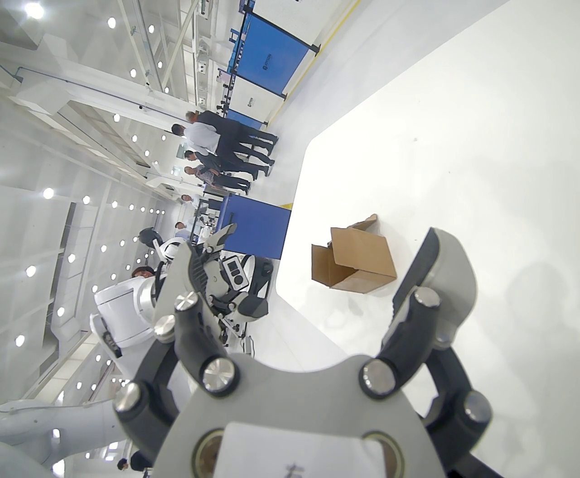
Depth estimate for the carton located at (362, 260), please.
=> 34 centimeters
Depth estimate for the spot at pixel (157, 132), please.
=> 551 centimeters
Depth estimate for the spot at pixel (244, 198), please.
=> 159 centimeters
